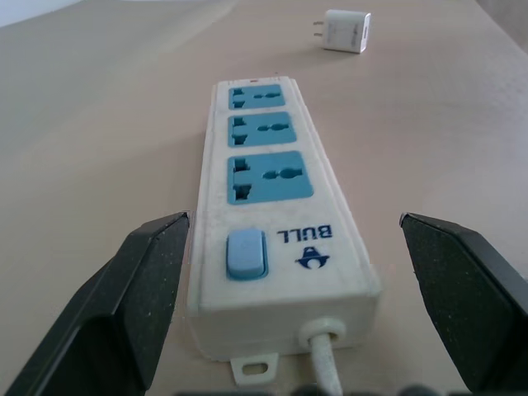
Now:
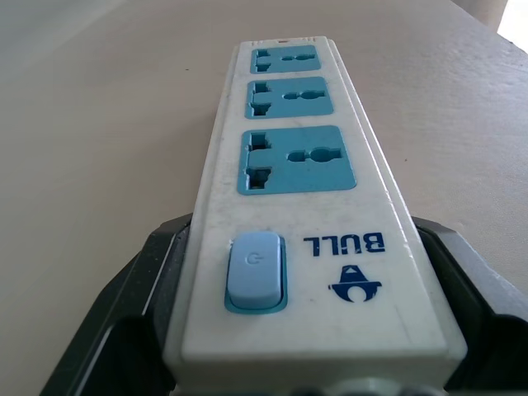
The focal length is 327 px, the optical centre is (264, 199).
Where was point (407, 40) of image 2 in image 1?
[479, 80]
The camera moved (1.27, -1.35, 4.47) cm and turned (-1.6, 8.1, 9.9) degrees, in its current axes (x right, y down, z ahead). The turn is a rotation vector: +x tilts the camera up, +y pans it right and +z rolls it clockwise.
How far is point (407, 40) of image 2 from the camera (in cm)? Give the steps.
Match in image 1: (479, 80)
Lens distortion: small
With the camera's turn undone = (479, 80) rotated by (1.6, -8.1, -9.9) degrees = (398, 49)
Parallax in x = 398 - 407 = -9 px, too small to triangulate
Depth: about 25.4 cm
